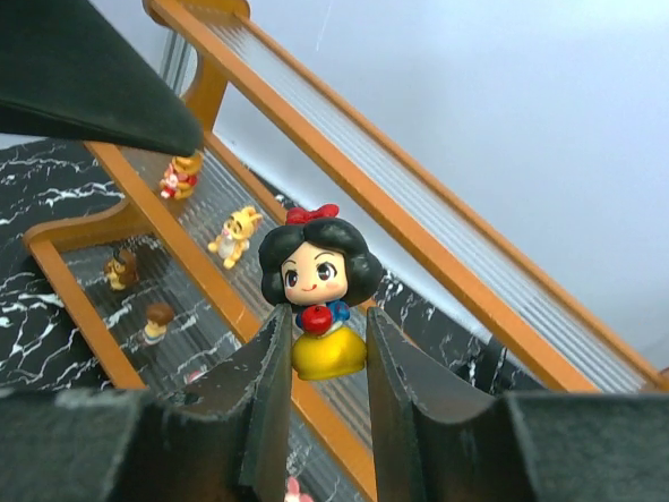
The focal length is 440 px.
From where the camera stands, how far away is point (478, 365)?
68.7cm

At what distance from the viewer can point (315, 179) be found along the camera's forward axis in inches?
31.14

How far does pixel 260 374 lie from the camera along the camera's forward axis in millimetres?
87

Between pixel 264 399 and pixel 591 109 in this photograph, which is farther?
pixel 591 109

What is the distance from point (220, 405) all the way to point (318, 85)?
1.191ft

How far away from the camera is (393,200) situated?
11.48 inches

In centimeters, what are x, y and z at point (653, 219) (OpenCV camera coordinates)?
(42.7, -4.2, 58.6)

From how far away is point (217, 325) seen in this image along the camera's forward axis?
0.520 meters

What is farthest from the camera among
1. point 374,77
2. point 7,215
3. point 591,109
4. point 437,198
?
point 374,77

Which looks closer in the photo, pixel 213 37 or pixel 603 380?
pixel 603 380

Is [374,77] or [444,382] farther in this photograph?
[374,77]

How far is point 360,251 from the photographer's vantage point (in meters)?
0.137

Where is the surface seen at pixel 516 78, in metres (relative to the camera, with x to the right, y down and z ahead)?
(0.243, -0.229, 0.589)

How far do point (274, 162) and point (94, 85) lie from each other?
69.1 centimetres

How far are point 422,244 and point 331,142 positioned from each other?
4.53 inches

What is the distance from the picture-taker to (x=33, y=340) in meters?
0.413

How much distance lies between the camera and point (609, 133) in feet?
1.866

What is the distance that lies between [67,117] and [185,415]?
118 mm

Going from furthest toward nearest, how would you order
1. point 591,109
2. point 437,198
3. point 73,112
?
point 591,109 > point 437,198 > point 73,112

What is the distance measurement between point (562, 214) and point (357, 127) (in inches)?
16.15

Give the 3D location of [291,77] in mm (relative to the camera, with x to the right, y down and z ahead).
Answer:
(-38, -151, 389)

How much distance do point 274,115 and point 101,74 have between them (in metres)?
0.185

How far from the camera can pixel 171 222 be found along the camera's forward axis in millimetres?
379
